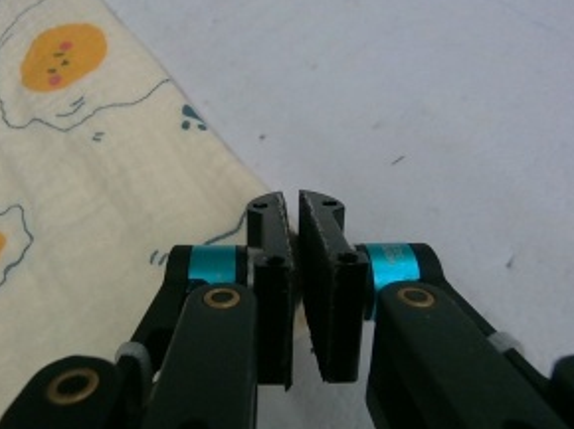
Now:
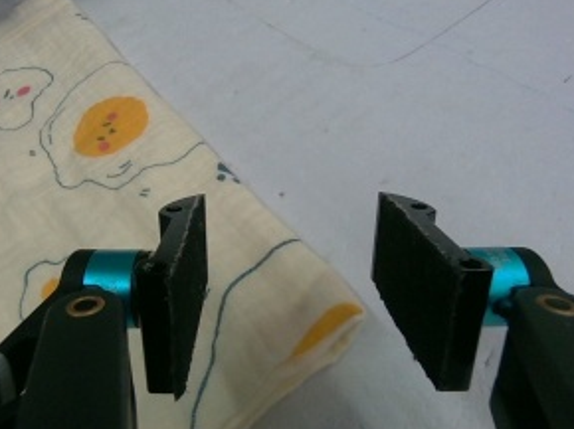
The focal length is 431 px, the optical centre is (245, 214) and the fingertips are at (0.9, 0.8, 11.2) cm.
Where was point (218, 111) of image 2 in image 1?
[193, 42]
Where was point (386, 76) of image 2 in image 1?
[385, 7]
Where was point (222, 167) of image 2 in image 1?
[189, 110]
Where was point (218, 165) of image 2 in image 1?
[184, 108]
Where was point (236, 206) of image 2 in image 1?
[202, 161]
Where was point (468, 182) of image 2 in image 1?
[468, 129]
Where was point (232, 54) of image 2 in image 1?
out of view
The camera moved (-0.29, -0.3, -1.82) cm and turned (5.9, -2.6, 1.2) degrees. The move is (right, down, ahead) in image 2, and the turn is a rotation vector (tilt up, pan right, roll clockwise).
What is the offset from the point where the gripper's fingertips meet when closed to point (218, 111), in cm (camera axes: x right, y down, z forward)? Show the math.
Same point in image 1: (193, 42)
Lens distortion: small
Corrected for the turn = (193, 42) rotated by (-5.9, 2.6, -1.2) degrees = (211, 93)
Parallax in y = 93 - 111 = -18 px
Pixels from centre = 93 - 214 = -121 px
Depth = (focal length * move down - pixels from centre * move ahead) / parallax = (431 * (-0.3) - (-121) * (-1.82)) / (-18) = (-129.3 - 220.22) / (-18) = -349.52 / (-18) = 19.4 cm
Right of the camera = (x - centre x) * depth / focal length = (218 - 245) * 19.4 / 431 = -1.2 cm
Down from the camera = (y - centre y) * depth / focal length = (111 - 214) * 19.4 / 431 = -4.6 cm
From the fingertips = (right, down, depth) - fingertips = (-1.2, -4.6, 19.4) - (0.9, 0.8, 11.2) = (-2.1, -5.4, 8.2) cm
Would closing now pinch that exact spot? no
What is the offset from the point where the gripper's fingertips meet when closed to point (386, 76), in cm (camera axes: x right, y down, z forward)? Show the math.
Same point in image 1: (385, 7)
Lens distortion: small
Corrected for the turn = (385, 7) rotated by (-5.9, 2.6, -1.2) degrees = (397, 54)
Parallax in y = 54 - 76 = -22 px
Pixels from centre = 54 - 214 = -160 px
Depth = (focal length * move down - pixels from centre * move ahead) / parallax = (431 * (-0.3) - (-160) * (-1.82)) / (-22) = (-129.3 - 291.2) / (-22) = -420.5 / (-22) = 19.1 cm
Right of the camera = (x - centre x) * depth / focal length = (386 - 245) * 19.1 / 431 = 6.2 cm
Down from the camera = (y - centre y) * depth / focal length = (76 - 214) * 19.1 / 431 = -6.1 cm
From the fingertips = (right, down, depth) - fingertips = (6.2, -6.1, 19.1) - (0.9, 0.8, 11.2) = (5.3, -6.9, 7.9) cm
Would closing now pinch that exact spot? no
